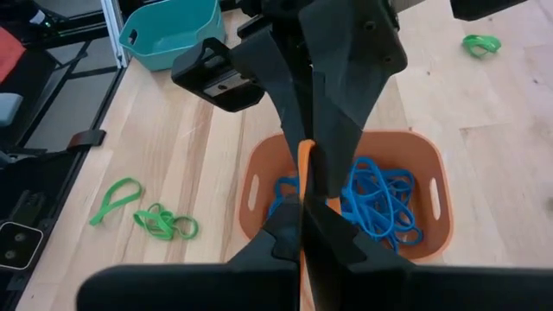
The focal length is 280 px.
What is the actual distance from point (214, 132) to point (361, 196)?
20.5 centimetres

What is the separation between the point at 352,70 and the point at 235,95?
0.313 ft

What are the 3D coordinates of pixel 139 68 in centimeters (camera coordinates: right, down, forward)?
(-23.2, -14.8, 46.8)

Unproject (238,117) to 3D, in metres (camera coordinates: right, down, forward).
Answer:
(-0.051, -0.051, 0.360)

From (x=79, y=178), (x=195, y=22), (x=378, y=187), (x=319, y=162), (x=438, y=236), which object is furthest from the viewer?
(x=195, y=22)

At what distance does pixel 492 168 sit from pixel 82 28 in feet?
2.36

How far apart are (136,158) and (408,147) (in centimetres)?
31.9

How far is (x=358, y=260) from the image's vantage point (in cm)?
6.0

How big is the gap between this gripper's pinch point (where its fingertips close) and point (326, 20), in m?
0.07

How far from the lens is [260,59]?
0.13 meters

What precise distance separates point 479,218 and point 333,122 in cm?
20.3

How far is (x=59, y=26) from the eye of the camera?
577 mm

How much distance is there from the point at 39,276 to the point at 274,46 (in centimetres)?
36.1

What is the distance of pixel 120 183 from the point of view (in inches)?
13.53

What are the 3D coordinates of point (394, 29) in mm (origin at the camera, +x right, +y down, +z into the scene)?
(50, -54, 118)

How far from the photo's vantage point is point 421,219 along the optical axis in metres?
0.24

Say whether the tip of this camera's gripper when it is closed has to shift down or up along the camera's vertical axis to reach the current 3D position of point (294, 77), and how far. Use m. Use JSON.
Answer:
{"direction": "up", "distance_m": 0.055}

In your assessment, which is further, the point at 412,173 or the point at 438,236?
the point at 412,173

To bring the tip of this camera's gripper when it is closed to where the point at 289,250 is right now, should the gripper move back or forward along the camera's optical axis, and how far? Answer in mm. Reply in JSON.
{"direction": "back", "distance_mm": 46}

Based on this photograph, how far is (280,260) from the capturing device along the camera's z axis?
2.29 inches

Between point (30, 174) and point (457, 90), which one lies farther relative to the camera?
point (30, 174)

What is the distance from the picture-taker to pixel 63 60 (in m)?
2.20

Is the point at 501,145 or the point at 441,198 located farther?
the point at 501,145

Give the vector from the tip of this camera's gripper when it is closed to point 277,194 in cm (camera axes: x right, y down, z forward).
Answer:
(-1.0, 1.9, 17.1)

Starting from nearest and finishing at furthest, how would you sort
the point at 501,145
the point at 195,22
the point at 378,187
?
1. the point at 378,187
2. the point at 501,145
3. the point at 195,22

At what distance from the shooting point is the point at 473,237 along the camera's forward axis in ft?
0.75

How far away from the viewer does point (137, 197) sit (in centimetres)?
32.9
